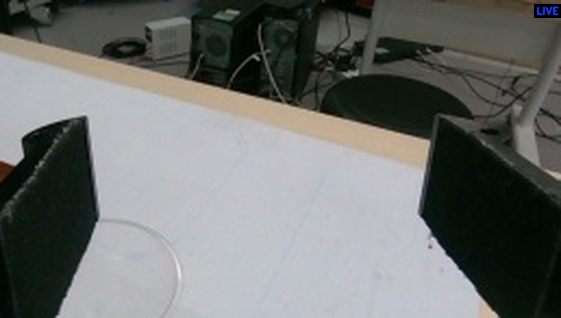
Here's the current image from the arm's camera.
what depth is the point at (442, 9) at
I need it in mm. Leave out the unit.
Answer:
1744
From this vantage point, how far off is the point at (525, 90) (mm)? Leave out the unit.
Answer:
2284
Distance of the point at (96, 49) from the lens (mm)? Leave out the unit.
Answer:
2251
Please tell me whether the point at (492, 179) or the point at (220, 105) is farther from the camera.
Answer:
point at (220, 105)
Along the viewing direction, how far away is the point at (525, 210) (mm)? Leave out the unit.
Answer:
83
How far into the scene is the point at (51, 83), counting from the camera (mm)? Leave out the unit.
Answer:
491
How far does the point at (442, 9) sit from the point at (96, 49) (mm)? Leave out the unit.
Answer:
1550
